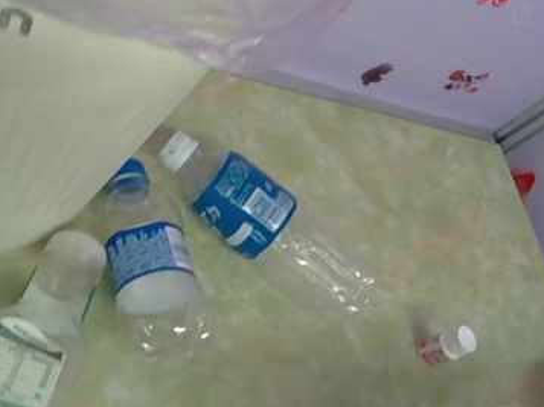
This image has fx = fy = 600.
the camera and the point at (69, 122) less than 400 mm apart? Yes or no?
yes
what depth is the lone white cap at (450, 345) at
around 553 mm
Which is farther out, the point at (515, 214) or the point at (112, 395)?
the point at (515, 214)
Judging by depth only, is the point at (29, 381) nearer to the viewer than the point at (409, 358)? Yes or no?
yes
